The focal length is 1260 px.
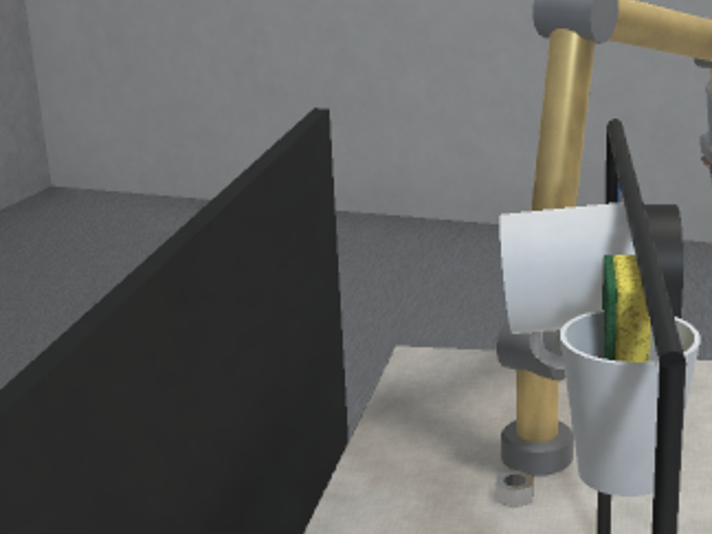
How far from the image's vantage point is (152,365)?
107.7 centimetres

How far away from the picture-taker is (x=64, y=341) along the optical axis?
3.103 ft

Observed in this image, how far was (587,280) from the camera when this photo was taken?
86.1 centimetres

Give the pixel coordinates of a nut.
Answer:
(515,488)

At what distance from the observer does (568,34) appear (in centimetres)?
125.2

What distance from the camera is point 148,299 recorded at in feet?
3.49

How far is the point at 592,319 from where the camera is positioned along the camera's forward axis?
2.481ft

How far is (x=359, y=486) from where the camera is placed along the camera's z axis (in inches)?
53.19
